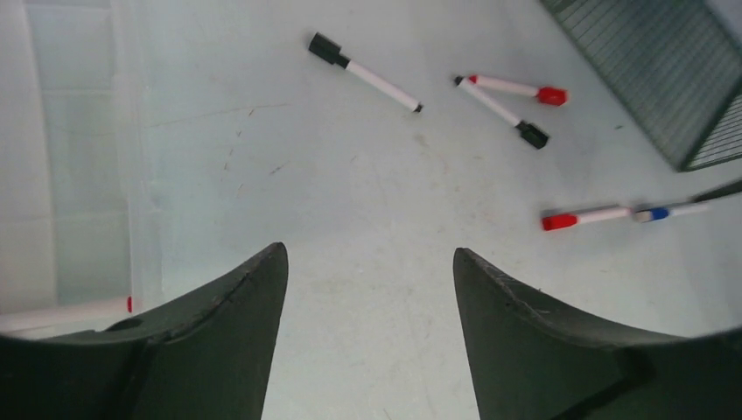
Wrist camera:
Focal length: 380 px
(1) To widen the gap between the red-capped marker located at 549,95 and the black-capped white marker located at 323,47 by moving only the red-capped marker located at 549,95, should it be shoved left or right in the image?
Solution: right
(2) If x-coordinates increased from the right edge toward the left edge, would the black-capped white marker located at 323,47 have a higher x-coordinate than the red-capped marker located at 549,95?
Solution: yes
